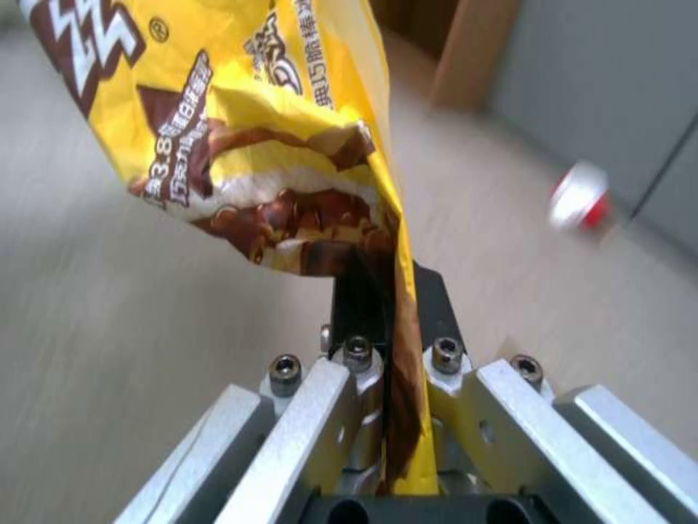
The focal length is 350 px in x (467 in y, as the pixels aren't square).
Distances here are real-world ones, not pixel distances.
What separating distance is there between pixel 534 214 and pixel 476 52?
1.780ft

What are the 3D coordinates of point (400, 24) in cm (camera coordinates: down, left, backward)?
(-66.2, -19.1, -131.3)

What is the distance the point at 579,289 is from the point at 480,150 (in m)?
0.451

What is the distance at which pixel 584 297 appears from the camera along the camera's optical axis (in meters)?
0.547

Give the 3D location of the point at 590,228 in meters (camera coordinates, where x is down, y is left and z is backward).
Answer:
(-0.056, -0.540, -0.784)

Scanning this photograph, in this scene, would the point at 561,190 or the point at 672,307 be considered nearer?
the point at 672,307

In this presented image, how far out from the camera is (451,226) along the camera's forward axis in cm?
55.2

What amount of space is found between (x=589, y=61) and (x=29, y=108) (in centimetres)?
121.6

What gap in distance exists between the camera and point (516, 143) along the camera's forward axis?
1121mm

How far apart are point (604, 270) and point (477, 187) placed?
258 mm

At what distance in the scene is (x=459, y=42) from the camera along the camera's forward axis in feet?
3.298

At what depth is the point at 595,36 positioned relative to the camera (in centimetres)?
95.2

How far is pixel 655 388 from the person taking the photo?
444 mm

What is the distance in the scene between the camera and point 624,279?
0.659 meters

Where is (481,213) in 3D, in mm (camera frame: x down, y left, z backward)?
(-65, -238, -634)

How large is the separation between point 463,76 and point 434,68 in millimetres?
122

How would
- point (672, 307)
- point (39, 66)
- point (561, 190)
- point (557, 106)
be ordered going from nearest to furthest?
1. point (39, 66)
2. point (672, 307)
3. point (561, 190)
4. point (557, 106)

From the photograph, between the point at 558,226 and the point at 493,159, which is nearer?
the point at 558,226

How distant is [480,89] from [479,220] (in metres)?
0.746

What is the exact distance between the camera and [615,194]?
972 mm

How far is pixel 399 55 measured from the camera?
46.32 inches

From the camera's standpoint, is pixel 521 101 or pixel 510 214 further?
pixel 521 101

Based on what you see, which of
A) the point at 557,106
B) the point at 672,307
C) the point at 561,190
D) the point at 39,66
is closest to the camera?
the point at 39,66
